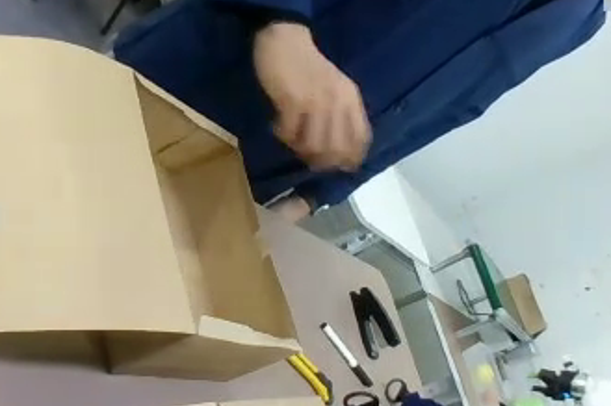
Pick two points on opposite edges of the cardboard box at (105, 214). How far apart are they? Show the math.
Actual size ≈ 24.5 cm
Edges: (105, 58), (105, 362)
Apparent size = 362 - 58 = 304 px
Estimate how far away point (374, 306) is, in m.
1.136
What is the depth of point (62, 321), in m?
0.390
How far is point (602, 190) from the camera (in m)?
3.466
